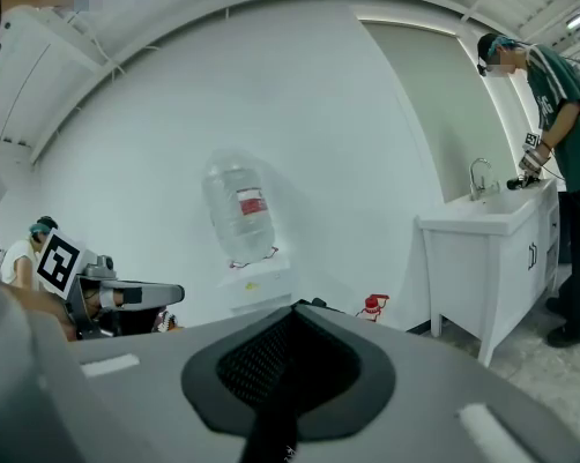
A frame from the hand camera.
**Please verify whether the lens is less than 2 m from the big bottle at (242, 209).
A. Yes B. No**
A. Yes

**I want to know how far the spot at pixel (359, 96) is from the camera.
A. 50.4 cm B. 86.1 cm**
B. 86.1 cm

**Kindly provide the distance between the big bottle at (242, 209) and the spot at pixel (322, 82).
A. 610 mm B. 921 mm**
B. 921 mm

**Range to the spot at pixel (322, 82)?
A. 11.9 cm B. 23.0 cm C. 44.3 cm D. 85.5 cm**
D. 85.5 cm

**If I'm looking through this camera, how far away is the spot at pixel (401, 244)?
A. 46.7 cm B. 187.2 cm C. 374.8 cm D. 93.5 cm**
D. 93.5 cm

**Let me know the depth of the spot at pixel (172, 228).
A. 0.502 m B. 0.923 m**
B. 0.923 m

